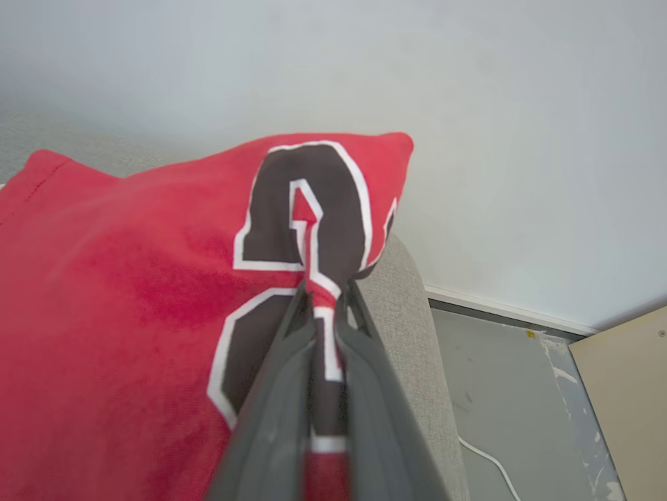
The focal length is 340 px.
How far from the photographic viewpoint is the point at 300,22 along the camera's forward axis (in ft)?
1.033

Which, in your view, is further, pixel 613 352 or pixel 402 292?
pixel 613 352

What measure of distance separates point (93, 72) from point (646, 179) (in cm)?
65.0

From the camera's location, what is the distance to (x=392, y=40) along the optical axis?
32.4 cm

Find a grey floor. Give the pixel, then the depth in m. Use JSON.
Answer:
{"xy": [506, 390], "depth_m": 0.651}

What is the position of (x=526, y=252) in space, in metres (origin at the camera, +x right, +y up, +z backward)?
(0.302, -0.004, -0.528)

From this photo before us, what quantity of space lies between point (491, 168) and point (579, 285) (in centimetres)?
34.3

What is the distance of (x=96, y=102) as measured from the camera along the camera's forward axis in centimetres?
36.6

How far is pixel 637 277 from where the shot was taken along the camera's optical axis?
57.2 centimetres

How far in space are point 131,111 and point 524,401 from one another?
80.2 centimetres

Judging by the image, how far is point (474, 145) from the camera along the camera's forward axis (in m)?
0.399

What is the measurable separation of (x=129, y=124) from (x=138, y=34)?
0.097 m

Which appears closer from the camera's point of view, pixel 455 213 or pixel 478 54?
pixel 478 54

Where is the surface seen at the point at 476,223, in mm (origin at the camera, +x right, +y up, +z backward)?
(204, 38, -486)

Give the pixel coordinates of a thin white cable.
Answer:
[490, 458]

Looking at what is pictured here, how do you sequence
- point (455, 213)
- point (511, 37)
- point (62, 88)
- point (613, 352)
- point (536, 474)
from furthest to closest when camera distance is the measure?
point (613, 352) → point (536, 474) → point (455, 213) → point (62, 88) → point (511, 37)

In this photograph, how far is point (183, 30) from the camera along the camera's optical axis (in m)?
0.319

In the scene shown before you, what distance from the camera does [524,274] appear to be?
56.7cm

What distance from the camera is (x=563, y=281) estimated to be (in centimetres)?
58.3
